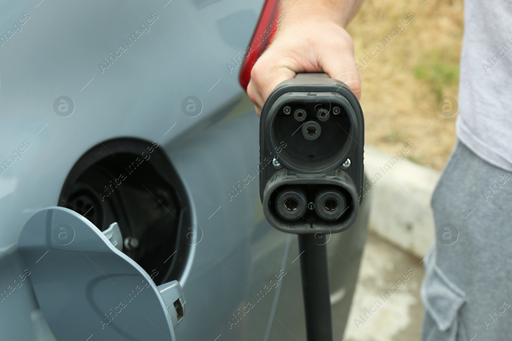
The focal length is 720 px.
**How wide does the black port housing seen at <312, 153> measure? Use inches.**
Around 2.9 inches

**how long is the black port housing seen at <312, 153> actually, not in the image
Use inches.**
Around 4.5 inches

